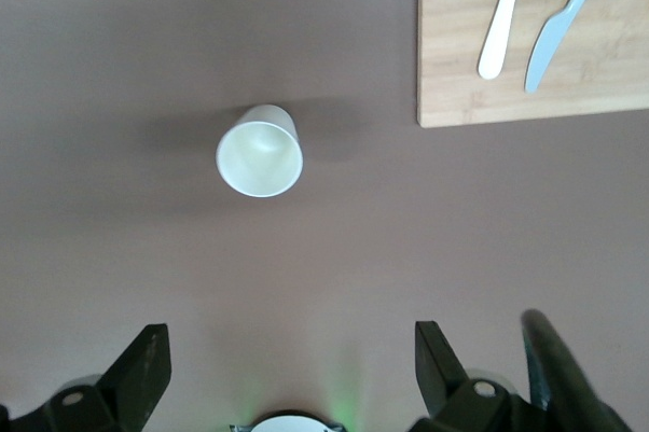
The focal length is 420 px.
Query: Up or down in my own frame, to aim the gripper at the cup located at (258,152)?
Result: up
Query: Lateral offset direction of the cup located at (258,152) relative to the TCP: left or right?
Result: left
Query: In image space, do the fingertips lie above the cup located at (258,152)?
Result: no
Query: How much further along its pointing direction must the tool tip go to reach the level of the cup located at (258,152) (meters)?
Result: 0.28
